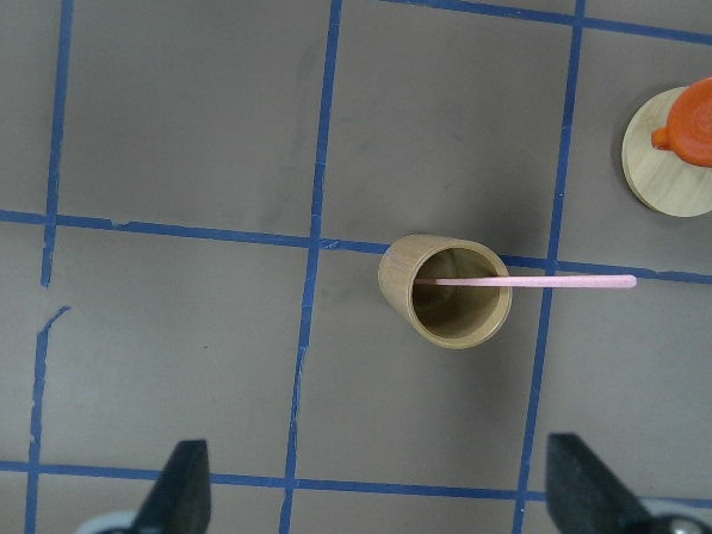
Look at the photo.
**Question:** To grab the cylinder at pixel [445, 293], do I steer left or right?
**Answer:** right

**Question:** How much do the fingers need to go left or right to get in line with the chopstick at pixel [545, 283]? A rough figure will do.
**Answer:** right by 13cm

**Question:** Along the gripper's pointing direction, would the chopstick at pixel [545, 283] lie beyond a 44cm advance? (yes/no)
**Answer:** no

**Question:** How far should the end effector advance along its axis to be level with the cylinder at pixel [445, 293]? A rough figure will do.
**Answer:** approx. 37cm

